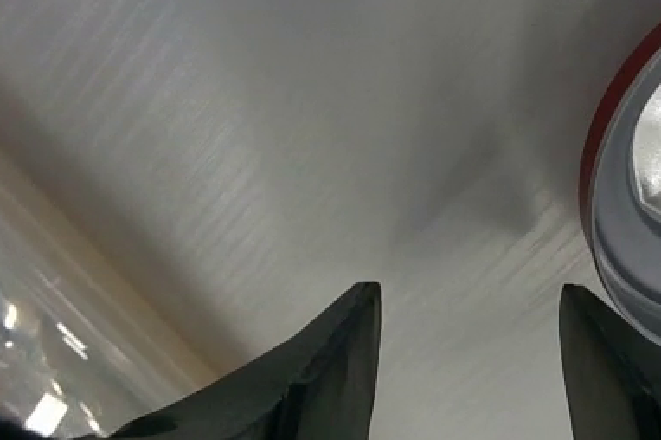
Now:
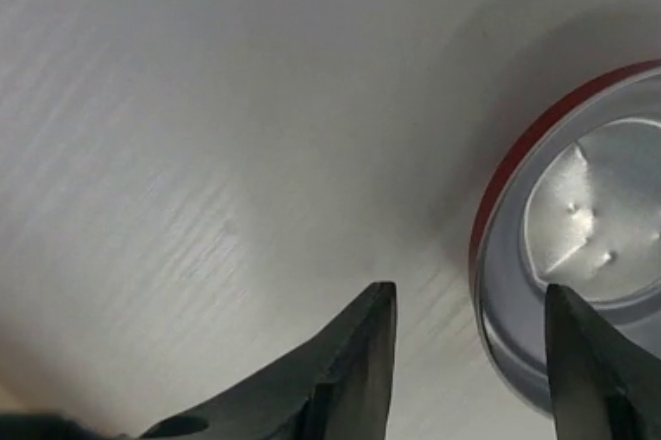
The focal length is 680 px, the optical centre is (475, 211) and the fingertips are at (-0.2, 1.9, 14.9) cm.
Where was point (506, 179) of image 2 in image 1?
[616, 102]
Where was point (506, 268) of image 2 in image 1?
[614, 196]
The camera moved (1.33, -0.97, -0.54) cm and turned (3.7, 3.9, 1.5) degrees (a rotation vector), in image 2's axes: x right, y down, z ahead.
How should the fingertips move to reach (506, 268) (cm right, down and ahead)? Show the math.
Match in image 1: (614, 196)
Lens distortion: small
Corrected for the turn = (614, 196) rotated by (-3.7, -3.9, -1.5) degrees = (567, 237)
Shift in x = 567 - 506 = 61 px
Pixels from centre = 567 - 475 = 92 px
Depth = (focal length × move right - pixels from centre × move ahead) / shift = (680 × 1.33 - 92 × (-0.54)) / 61 = (904.4 - (-49.68)) / 61 = 954.08 / 61 = 15.6 cm
Right of the camera = (x - centre x) × depth / focal length = (506 - 475) × 15.6 / 680 = 0.7 cm
Down from the camera = (y - centre y) × depth / focal length = (268 - 211) × 15.6 / 680 = 1.3 cm
From the fingertips = (right, down, depth) - fingertips = (0.7, 1.3, 15.6) - (-0.2, 1.9, 14.9) = (0.9, -0.6, 0.7) cm
Between the fingers? maybe
